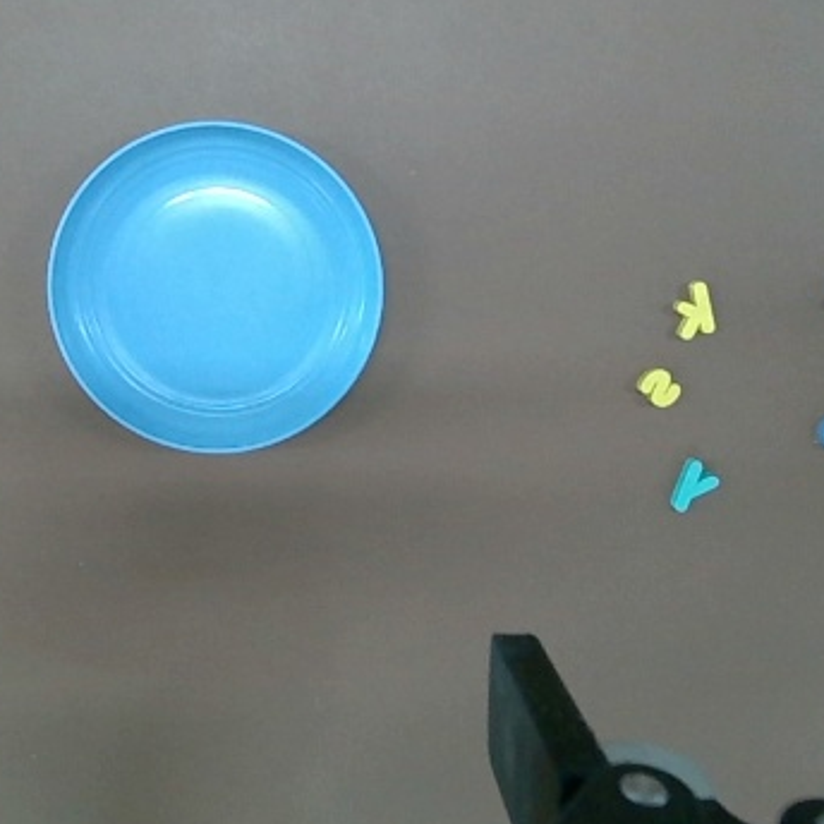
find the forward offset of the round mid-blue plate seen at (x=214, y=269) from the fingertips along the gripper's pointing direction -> 405 mm
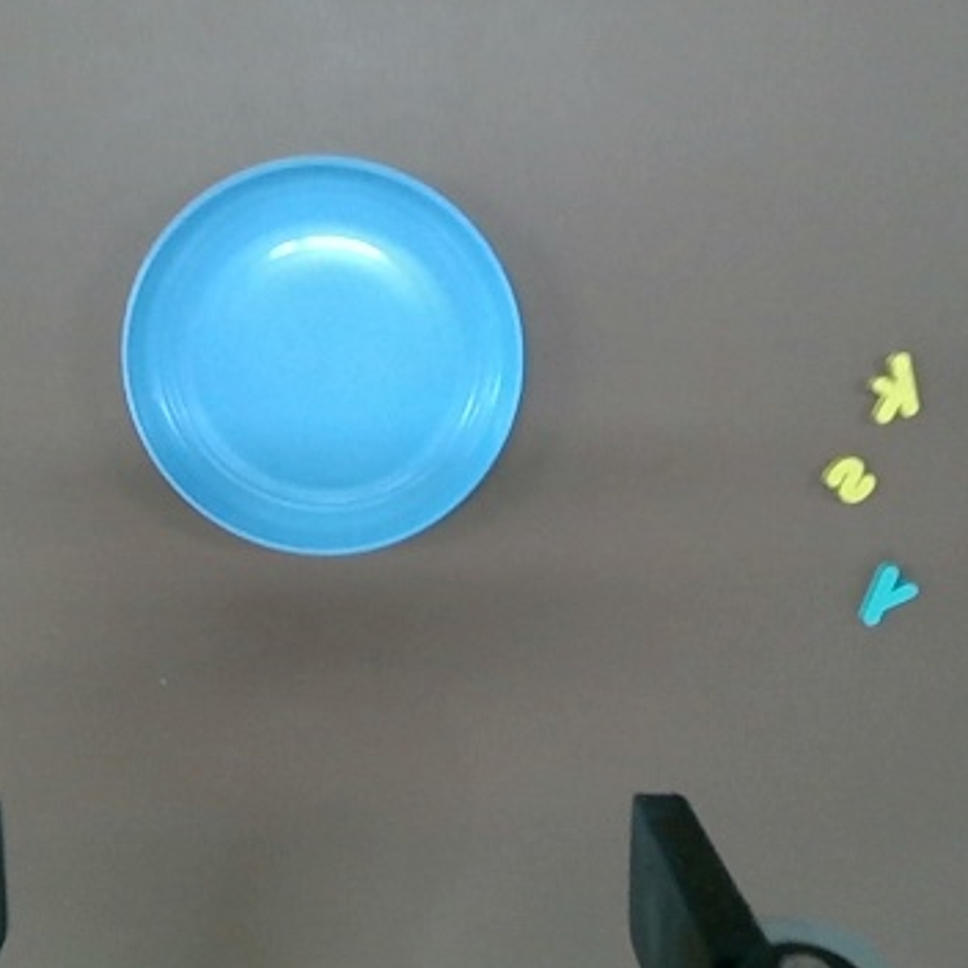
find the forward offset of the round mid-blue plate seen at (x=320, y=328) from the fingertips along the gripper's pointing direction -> 384 mm
